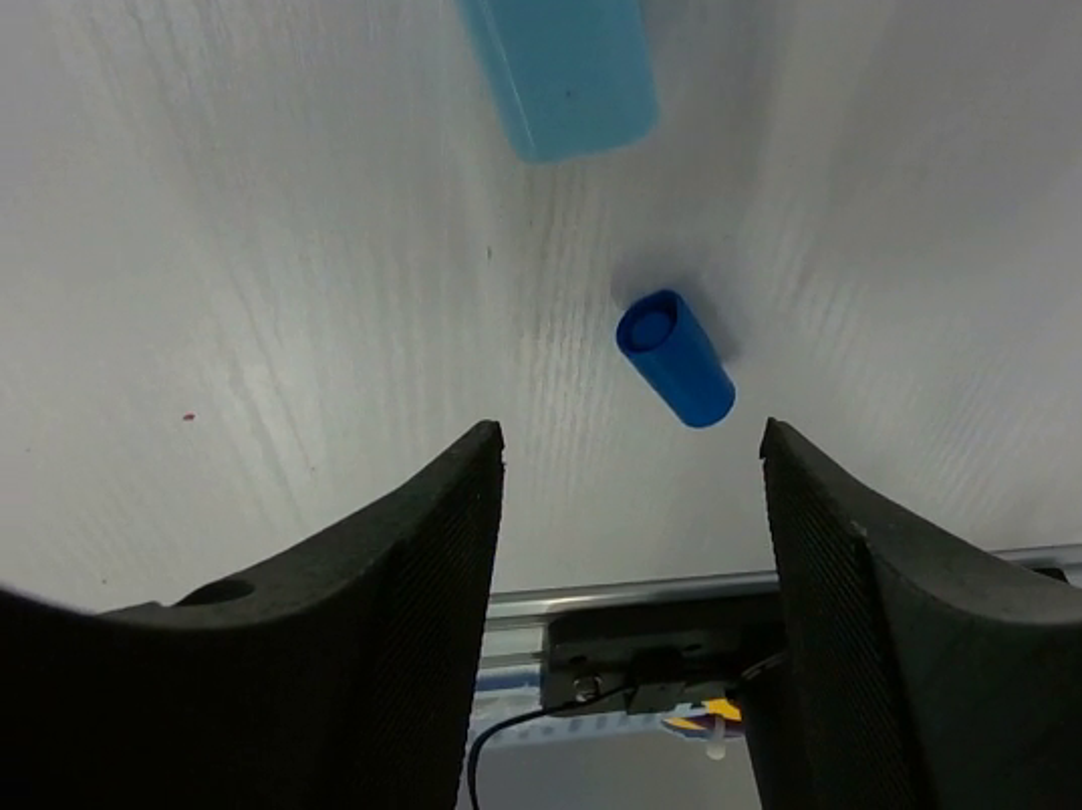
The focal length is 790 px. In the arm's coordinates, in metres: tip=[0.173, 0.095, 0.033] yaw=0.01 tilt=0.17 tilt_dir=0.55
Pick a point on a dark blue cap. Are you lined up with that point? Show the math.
Dark blue cap: at (665, 341)
Going straight down, the gripper lands at: (616, 357)
Offset right in the picture ≈ 0.009 m
Offset up in the picture ≈ 0.006 m
Picture right, in the arm's axes = (cos(yaw), sin(yaw)) = (cos(0.01), sin(0.01)) = (1.000, 0.010)
Picture up, in the arm's axes = (-sin(yaw), cos(yaw)) = (-0.010, 1.000)
Move = offset right · picture right + offset up · picture up = 0.009 · (1.000, 0.010) + 0.006 · (-0.010, 1.000) = (0.009, 0.006) m
New position = tip + move = (0.173, 0.095) + (0.009, 0.006) = (0.182, 0.101) m
Length of the move = √(0.009² + 0.006²) = 0.011 m
Lined up (within 0.02 m)? 0.011 < 0.02, so yes
